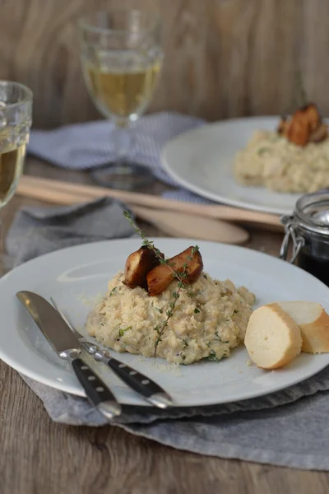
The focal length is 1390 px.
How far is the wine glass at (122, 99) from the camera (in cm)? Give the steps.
Opposite edges: (118, 10), (130, 190)
True size ≈ 20.1 cm
Apparent size = sqrt((130 - 118)^2 + (190 - 10)^2) = 180 px
Depth = focal length * true size / apparent size = 1390 * 20.1 / 180 = 155.2 cm
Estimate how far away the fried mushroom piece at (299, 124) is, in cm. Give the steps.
Opposite edges: (278, 133), (319, 112)
True size ≈ 5.0 cm
Apparent size = sqrt((319 - 278)^2 + (133 - 112)^2) = 46 px
Depth = focal length * true size / apparent size = 1390 * 5.0 / 46 = 151.1 cm
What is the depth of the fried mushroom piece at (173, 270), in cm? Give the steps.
Opposite edges: (147, 290), (202, 259)
True size ≈ 5.4 cm
Apparent size = sqrt((202 - 147)^2 + (290 - 259)^2) = 63 px
Depth = focal length * true size / apparent size = 1390 * 5.4 / 63 = 119.1 cm
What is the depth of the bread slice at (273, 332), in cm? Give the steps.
Opposite edges: (273, 303), (273, 369)
True size ≈ 5.6 cm
Apparent size = 369 - 303 = 66 px
Depth = focal length * true size / apparent size = 1390 * 5.6 / 66 = 117.9 cm
